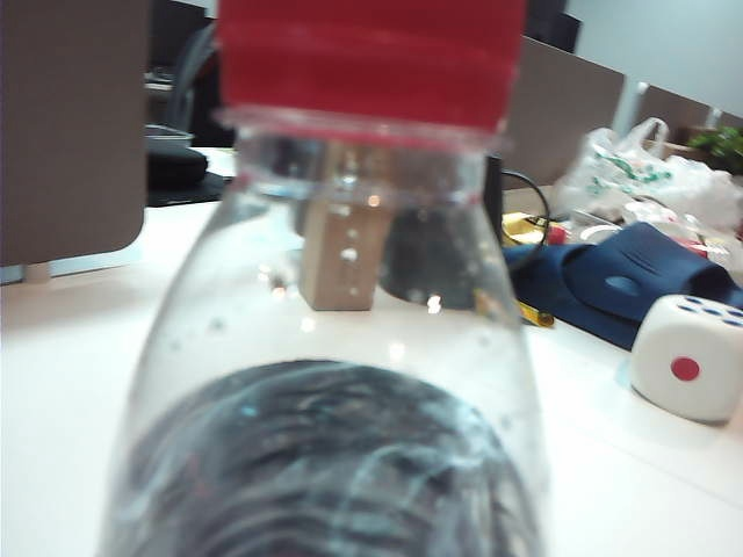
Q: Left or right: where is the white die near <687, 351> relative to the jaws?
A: Right
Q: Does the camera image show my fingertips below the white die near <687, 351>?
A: Yes
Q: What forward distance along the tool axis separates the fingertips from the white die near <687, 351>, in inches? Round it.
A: 11 inches
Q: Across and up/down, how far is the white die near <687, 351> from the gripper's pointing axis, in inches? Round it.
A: 10 inches to the right, then 7 inches down
